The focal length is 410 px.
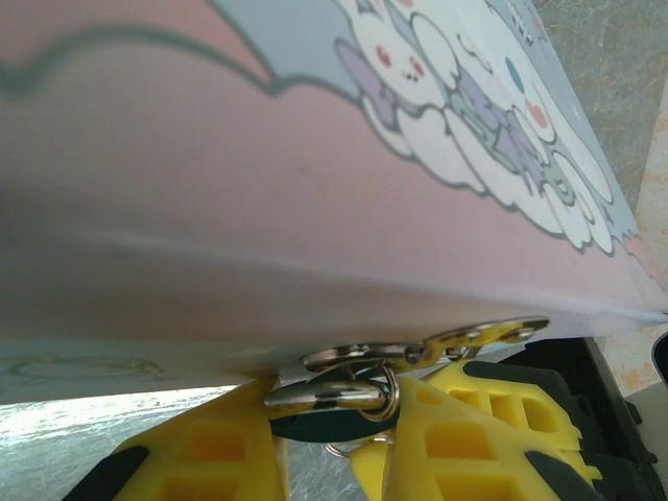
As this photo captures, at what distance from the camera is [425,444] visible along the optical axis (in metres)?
0.07

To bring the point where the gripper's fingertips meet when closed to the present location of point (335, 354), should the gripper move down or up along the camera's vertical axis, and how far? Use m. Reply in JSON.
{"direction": "up", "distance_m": 0.017}

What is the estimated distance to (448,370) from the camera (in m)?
0.13

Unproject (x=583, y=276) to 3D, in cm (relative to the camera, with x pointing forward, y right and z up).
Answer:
(8.1, 5.1, -0.5)

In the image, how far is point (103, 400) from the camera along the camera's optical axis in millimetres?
143

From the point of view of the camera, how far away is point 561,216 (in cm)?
8.5

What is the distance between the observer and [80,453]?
0.14 m

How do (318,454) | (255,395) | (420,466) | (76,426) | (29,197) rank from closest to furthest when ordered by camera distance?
(29,197), (420,466), (255,395), (76,426), (318,454)

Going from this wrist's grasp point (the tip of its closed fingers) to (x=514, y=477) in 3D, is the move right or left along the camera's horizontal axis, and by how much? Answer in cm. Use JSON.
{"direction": "right", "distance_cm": 2.5}

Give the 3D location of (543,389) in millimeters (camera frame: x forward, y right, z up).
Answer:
(133, 70, -45)

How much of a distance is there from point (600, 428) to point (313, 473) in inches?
5.60

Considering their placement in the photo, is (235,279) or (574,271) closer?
(235,279)

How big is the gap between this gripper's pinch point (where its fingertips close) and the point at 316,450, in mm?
142

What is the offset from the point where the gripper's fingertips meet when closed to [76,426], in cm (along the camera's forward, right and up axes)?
(4.5, -8.7, -2.5)

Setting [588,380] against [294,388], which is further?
[588,380]

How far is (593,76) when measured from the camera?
0.36 m

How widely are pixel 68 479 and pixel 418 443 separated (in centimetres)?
13.7

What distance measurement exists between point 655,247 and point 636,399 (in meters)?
0.54

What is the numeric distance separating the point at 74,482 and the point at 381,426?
0.398 feet

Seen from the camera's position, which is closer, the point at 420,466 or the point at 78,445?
the point at 420,466

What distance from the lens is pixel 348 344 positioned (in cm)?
6.9

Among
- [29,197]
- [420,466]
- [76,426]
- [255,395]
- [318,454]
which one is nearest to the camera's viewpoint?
[29,197]

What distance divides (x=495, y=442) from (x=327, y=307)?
4.0 centimetres

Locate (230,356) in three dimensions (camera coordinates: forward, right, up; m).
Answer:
(0.066, -0.016, -0.017)

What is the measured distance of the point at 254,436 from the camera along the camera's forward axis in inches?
2.65

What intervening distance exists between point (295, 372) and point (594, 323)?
68mm

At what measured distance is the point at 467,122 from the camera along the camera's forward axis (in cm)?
7.1
